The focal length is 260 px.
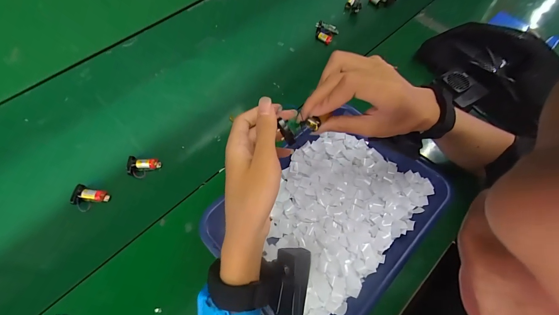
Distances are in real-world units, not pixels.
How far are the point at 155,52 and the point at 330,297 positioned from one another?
57.4 centimetres

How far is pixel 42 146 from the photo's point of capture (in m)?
0.473

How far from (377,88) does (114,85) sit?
1.687 feet

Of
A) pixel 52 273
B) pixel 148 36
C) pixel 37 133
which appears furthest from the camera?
pixel 148 36

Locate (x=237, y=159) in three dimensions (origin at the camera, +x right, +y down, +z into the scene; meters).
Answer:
(-0.039, 0.002, 0.241)

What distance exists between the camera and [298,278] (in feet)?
0.794

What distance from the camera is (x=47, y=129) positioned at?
19.24 inches

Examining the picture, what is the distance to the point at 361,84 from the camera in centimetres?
22.1

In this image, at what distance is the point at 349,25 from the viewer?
710 millimetres

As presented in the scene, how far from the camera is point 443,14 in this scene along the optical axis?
0.883 m

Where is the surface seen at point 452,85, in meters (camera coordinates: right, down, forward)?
(0.321, -0.133, 0.479)

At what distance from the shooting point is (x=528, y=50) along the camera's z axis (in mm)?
506

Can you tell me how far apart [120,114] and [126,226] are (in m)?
0.209

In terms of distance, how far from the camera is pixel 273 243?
0.393m

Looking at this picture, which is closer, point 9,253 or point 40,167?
point 9,253

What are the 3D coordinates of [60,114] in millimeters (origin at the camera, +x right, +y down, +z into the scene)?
(-423, -82, 501)

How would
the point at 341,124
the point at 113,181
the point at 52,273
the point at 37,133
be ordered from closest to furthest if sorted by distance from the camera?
the point at 341,124 < the point at 52,273 < the point at 113,181 < the point at 37,133

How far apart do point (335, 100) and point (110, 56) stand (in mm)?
551

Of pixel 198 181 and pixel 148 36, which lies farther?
pixel 148 36

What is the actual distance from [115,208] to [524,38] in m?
0.819

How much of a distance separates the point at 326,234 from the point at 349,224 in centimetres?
4.0

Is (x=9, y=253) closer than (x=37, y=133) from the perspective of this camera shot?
Yes

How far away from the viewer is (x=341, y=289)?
1.179 feet
